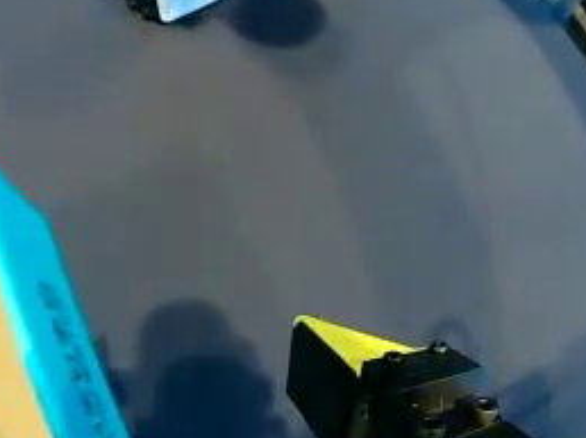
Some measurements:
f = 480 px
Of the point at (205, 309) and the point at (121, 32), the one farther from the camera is the point at (121, 32).
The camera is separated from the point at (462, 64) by 18.7 in.
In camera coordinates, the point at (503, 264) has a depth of 16.4 in.
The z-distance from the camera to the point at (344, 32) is 18.2 in.
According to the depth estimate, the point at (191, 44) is 16.8 in from the camera.
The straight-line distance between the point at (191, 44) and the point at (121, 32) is 2.8 in.
